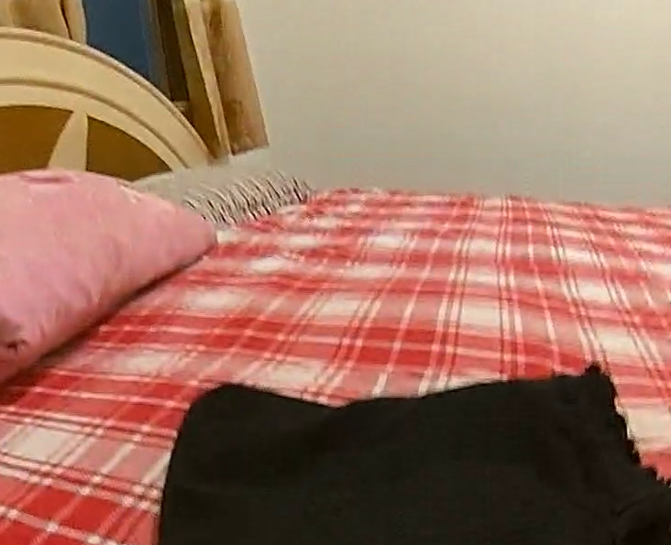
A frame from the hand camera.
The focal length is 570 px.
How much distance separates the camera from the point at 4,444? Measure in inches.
16.2 in
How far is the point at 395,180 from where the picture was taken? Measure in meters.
2.162 m
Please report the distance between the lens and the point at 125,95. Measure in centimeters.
144.0 cm
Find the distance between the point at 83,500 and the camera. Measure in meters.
0.342 m
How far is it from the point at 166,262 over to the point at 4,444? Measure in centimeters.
42.8 cm
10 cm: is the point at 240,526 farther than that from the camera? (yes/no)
Yes
